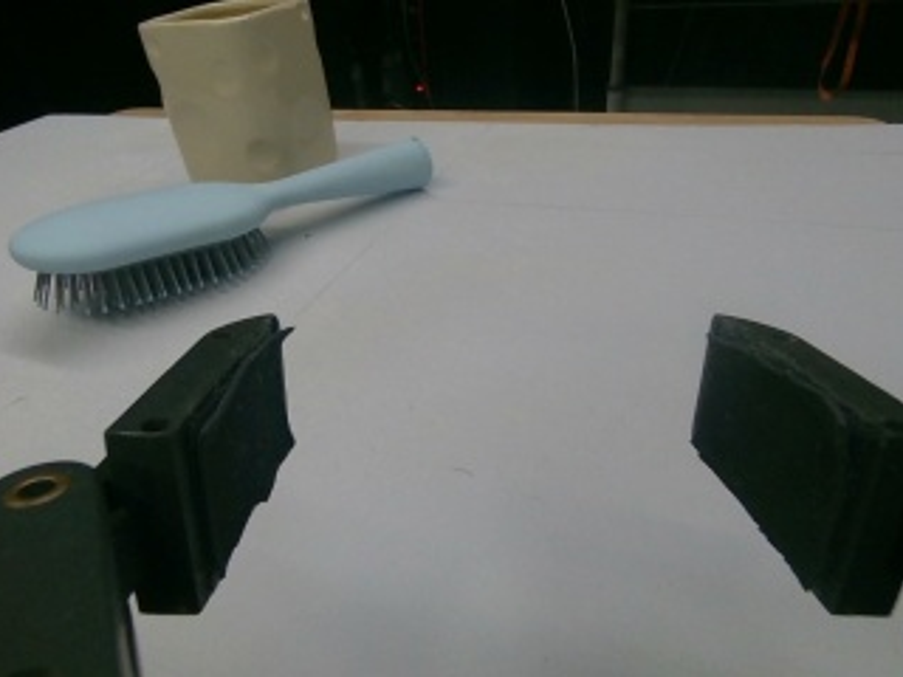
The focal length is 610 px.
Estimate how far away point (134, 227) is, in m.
0.274
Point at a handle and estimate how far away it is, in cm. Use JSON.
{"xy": [388, 170], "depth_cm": 35.8}
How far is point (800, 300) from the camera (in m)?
0.244
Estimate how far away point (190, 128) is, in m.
0.362
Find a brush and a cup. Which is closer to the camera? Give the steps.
Brush: at (119, 252), depth ≈ 26.5 cm
Cup: at (232, 49), depth ≈ 32.6 cm
Depths: 26.5 < 32.6
Closer: brush
